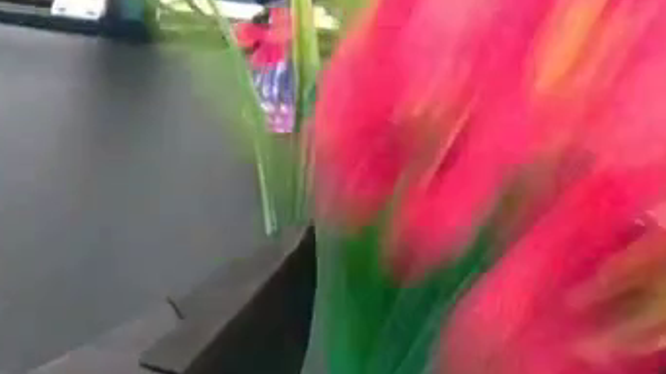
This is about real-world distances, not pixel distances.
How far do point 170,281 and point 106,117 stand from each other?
22.4cm

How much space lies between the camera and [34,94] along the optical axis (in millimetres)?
620

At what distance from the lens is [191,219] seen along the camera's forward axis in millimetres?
517

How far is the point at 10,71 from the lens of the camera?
64.7 centimetres

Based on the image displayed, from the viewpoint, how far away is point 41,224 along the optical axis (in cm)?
48.0

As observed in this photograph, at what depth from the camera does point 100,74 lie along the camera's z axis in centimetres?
67.7

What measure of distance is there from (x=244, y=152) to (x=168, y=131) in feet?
0.243

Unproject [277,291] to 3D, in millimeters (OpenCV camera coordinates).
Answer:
(-7, 14, 86)

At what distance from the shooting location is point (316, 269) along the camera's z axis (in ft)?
0.336

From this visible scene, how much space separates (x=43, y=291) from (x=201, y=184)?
15.9 cm

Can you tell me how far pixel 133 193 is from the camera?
0.529 meters

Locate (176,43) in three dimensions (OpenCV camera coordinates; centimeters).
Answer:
(-18.5, -17.2, 77.3)

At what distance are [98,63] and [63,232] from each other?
0.912 feet

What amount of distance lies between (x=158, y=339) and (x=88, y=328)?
37.5cm

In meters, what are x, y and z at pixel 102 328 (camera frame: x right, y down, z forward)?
(-0.140, 0.086, 0.416)

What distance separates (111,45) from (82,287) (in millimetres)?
384

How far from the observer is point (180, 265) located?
0.472 metres

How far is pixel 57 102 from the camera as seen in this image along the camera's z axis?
618 mm
